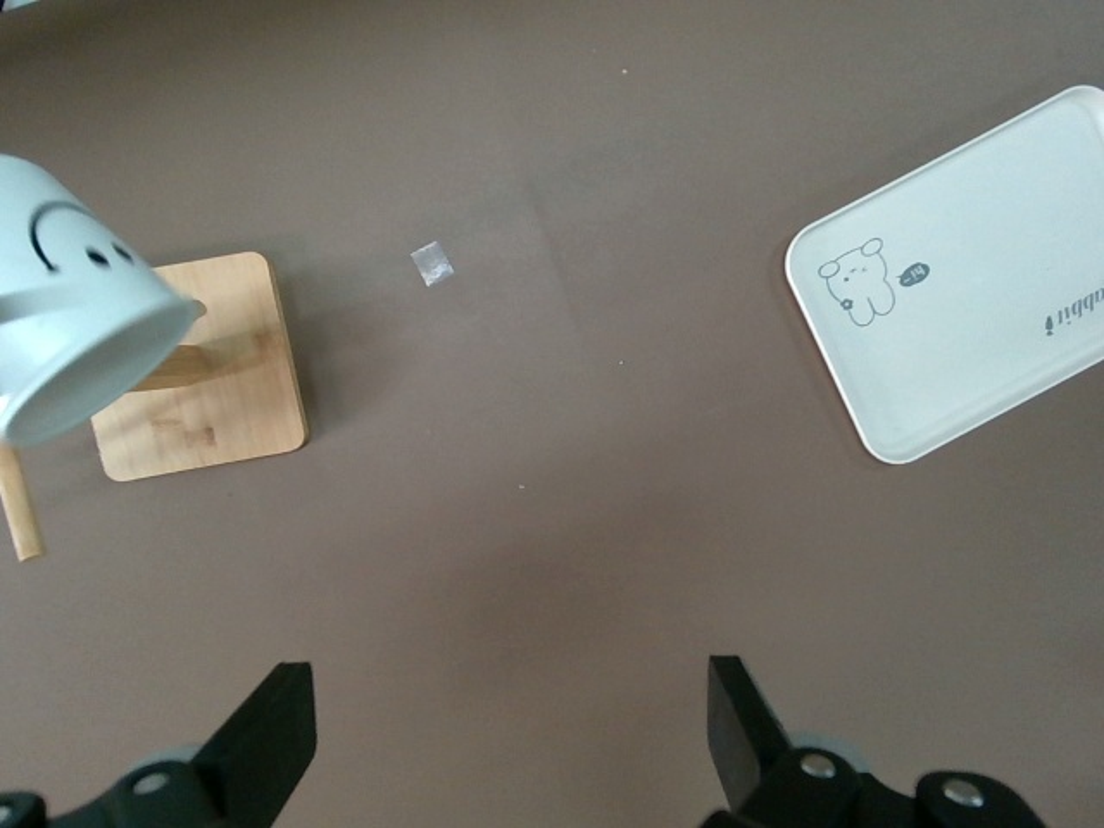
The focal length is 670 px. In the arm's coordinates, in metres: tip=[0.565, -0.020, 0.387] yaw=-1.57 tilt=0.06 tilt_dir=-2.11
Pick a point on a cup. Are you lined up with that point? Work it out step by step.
Cup: pixel (90, 319)
Spot straight below the gripper: (521, 441)
Offset right in the image ≈ -0.164 m
Offset up in the image ≈ 0.094 m
Image right, in the arm's axes = (cos(yaw), sin(yaw)) = (cos(-1.57), sin(-1.57)) = (0.001, -1.000)
Image up, in the arm's axes = (-sin(yaw), cos(yaw)) = (1.000, 0.001)
Move = offset right × image right + offset up × image up = -0.164 × (0.001, -1.000) + 0.094 × (1.000, 0.001) = (0.094, 0.164) m
Goal = tip + move = (0.565, -0.020) + (0.094, 0.164) = (0.659, 0.144) m
Distance to move = √(0.094² + 0.164²) = 0.189 m
Lined up (within 0.02 m)? 0.189 ≥ 0.02, so no
